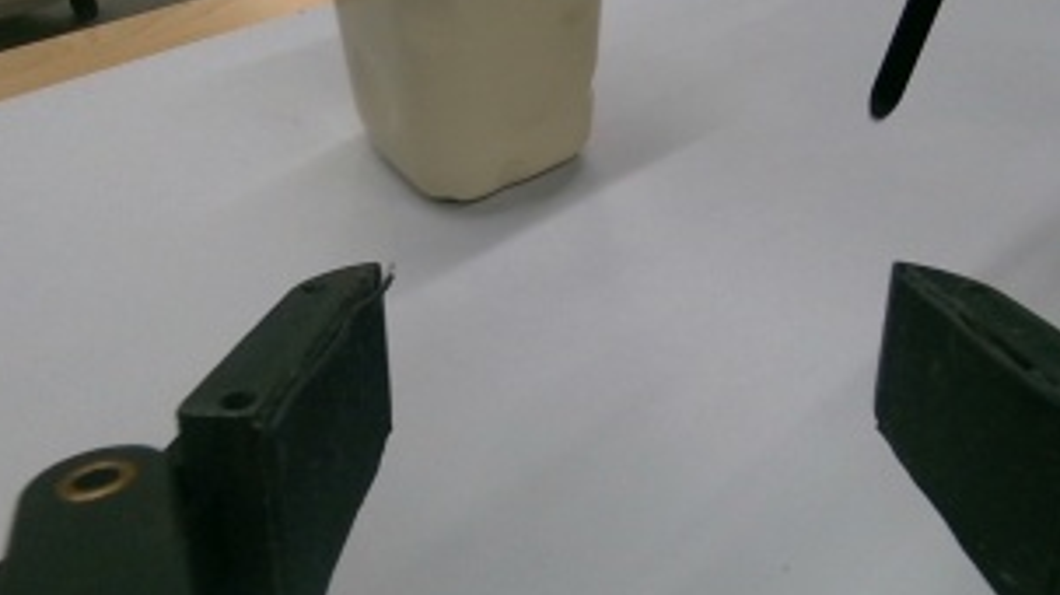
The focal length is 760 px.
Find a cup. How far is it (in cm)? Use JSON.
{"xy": [467, 57], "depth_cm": 25.1}
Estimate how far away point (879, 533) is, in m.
0.207
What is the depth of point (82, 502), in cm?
6.3
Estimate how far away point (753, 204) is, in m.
0.307
